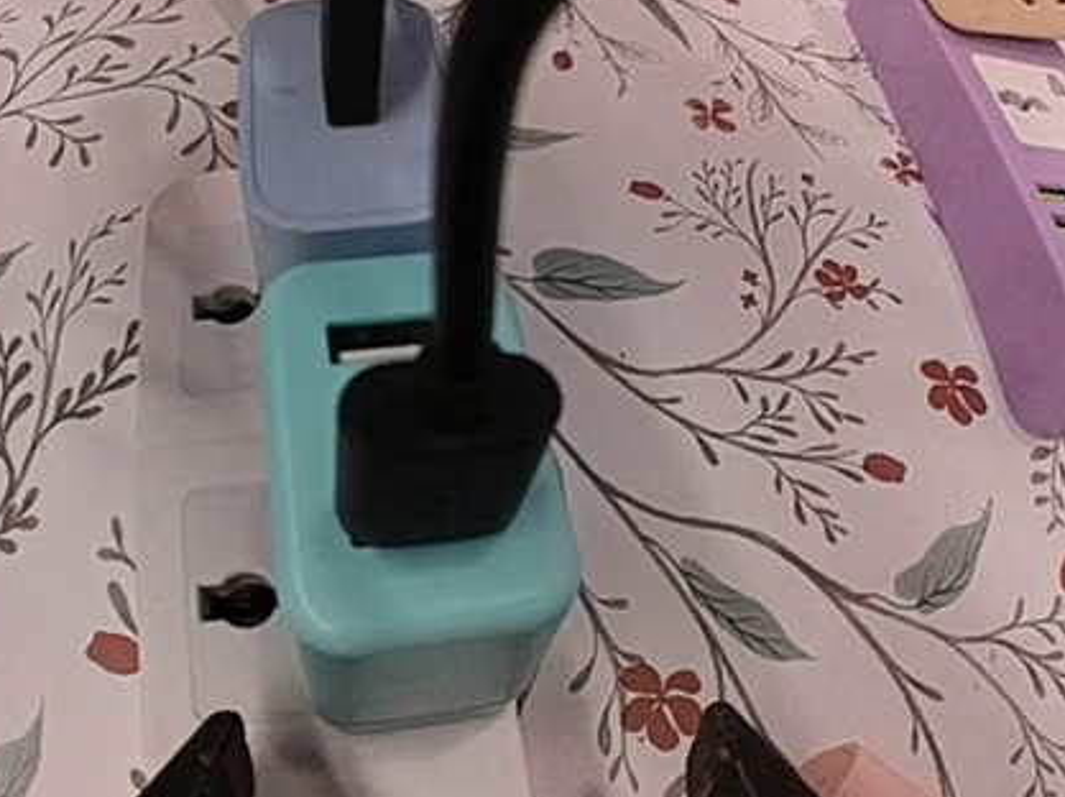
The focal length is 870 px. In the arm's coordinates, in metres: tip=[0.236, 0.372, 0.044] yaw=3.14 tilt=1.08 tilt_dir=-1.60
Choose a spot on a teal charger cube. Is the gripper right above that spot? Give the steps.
Teal charger cube: pixel (417, 576)
Where the gripper would land: (467, 754)
Offset right in the image ≈ -0.006 m
Offset up in the image ≈ 0.010 m
Image right, in the arm's axes = (cos(yaw), sin(yaw)) = (cos(3.14), sin(3.14)) = (-1.000, 0.002)
Image up, in the arm's axes = (-sin(yaw), cos(yaw)) = (-0.002, -1.000)
Move = offset right · image right + offset up · image up = -0.006 · (-1.000, 0.002) + 0.010 · (-0.002, -1.000) = (0.006, -0.010) m
Target = tip + move = (0.236, 0.372) + (0.006, -0.010) = (0.242, 0.362) m
Length of the move = √(0.006² + (-0.010)²) = 0.012 m
Lined up (within 0.02 m)? 0.012 < 0.02, so yes
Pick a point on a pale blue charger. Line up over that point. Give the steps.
Pale blue charger: pixel (340, 141)
Where the gripper would land: (467, 754)
Offset right in the image ≈ -0.015 m
Offset up in the image ≈ 0.062 m
Image right, in the arm's axes = (cos(yaw), sin(yaw)) = (cos(3.14), sin(3.14)) = (-1.000, 0.002)
Image up, in the arm's axes = (-sin(yaw), cos(yaw)) = (-0.002, -1.000)
Move = offset right · image right + offset up · image up = -0.015 · (-1.000, 0.002) + 0.062 · (-0.002, -1.000) = (0.015, -0.062) m
Target = tip + move = (0.236, 0.372) + (0.015, -0.062) = (0.251, 0.310) m
Length of the move = √(0.015² + (-0.062)²) = 0.064 m
Lined up already (within 0.02 m)? 0.064 ≥ 0.02, so no
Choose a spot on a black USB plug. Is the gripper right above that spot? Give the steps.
Black USB plug: pixel (443, 448)
Where the gripper would land: (467, 754)
Offset right in the image ≈ -0.004 m
Offset up in the image ≈ 0.015 m
Image right, in the arm's axes = (cos(yaw), sin(yaw)) = (cos(3.14), sin(3.14)) = (-1.000, 0.002)
Image up, in the arm's axes = (-sin(yaw), cos(yaw)) = (-0.002, -1.000)
Move = offset right · image right + offset up · image up = -0.004 · (-1.000, 0.002) + 0.015 · (-0.002, -1.000) = (0.004, -0.015) m
Target = tip + move = (0.236, 0.372) + (0.004, -0.015) = (0.240, 0.357) m
Length of the move = √(0.004² + (-0.015)²) = 0.016 m
Lined up (within 0.02 m)? 0.016 < 0.02, so yes
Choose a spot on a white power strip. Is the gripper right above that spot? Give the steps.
White power strip: pixel (205, 461)
Where the gripper would land: (467, 754)
Offset right in the image ≈ -0.037 m
Offset up in the image ≈ 0.042 m
Image right, in the arm's axes = (cos(yaw), sin(yaw)) = (cos(3.14), sin(3.14)) = (-1.000, 0.002)
Image up, in the arm's axes = (-sin(yaw), cos(yaw)) = (-0.002, -1.000)
Move = offset right · image right + offset up · image up = -0.037 · (-1.000, 0.002) + 0.042 · (-0.002, -1.000) = (0.037, -0.042) m
Target = tip + move = (0.236, 0.372) + (0.037, -0.042) = (0.273, 0.330) m
Length of the move = √(0.037² + (-0.042)²) = 0.056 m
Lined up (within 0.02 m)? 0.056 ≥ 0.02, so no
